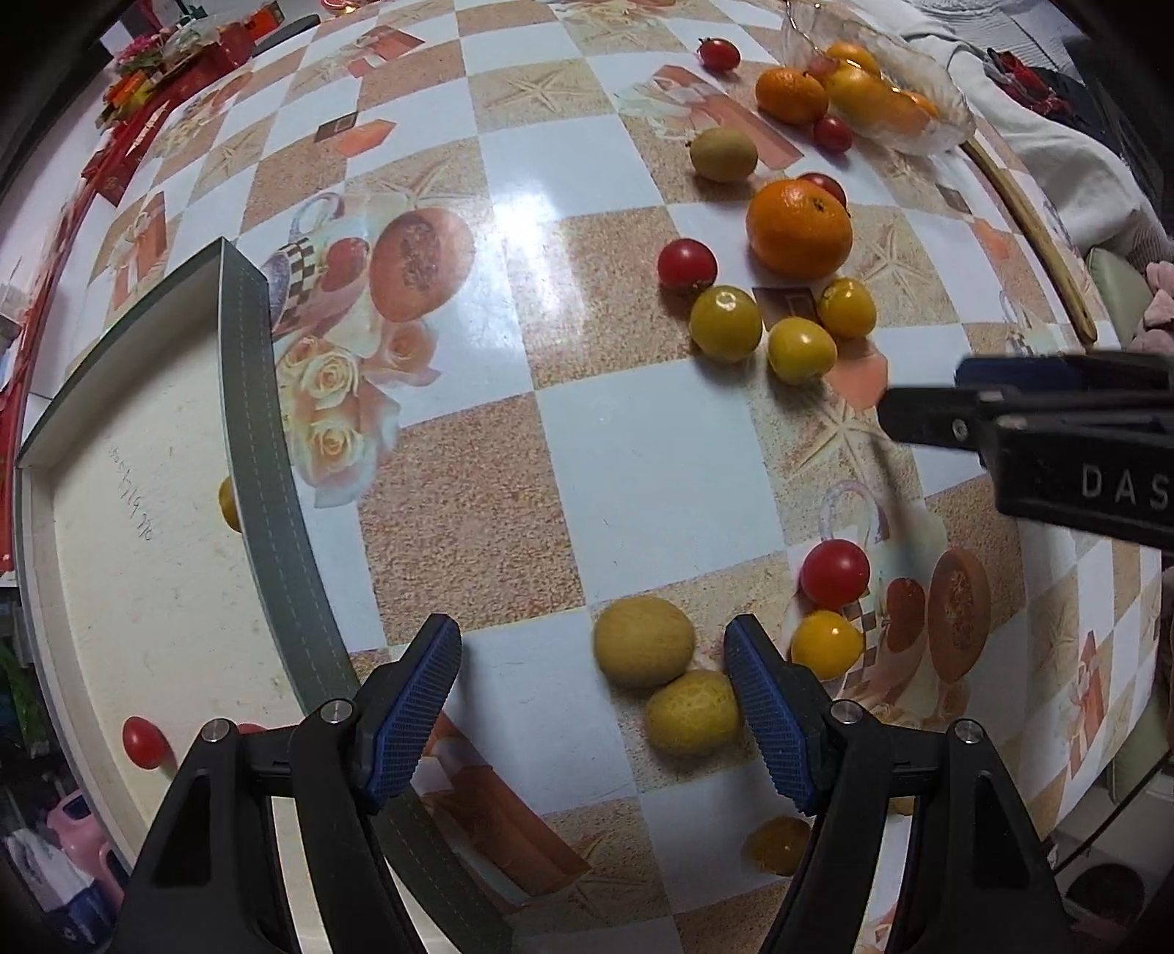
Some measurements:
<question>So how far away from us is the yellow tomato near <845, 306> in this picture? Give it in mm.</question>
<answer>125 mm</answer>
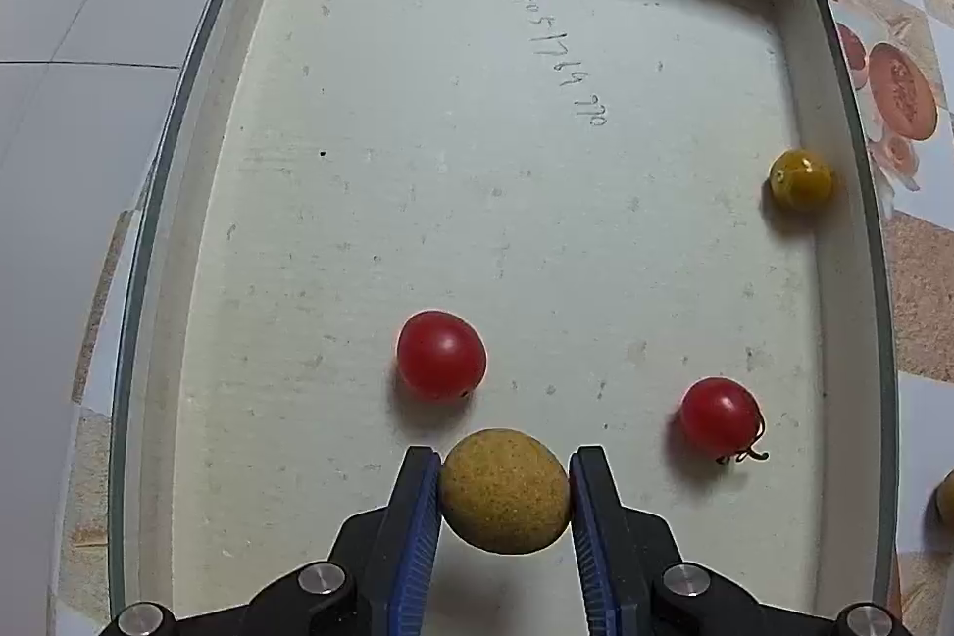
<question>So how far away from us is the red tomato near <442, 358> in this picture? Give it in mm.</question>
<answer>149 mm</answer>
